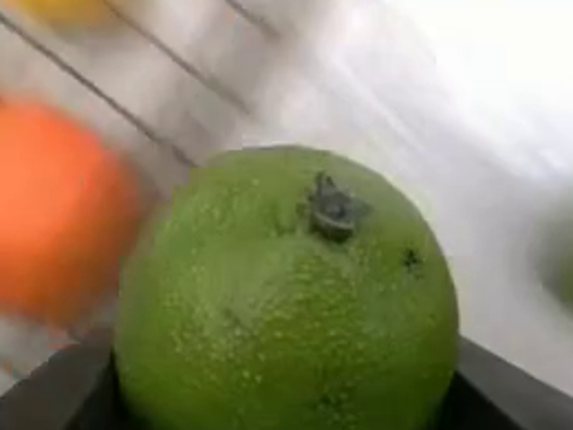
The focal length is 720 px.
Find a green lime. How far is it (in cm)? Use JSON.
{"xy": [283, 329], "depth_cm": 7.8}
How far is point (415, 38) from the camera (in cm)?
23.2
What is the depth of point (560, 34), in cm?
21.6
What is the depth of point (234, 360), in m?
0.079
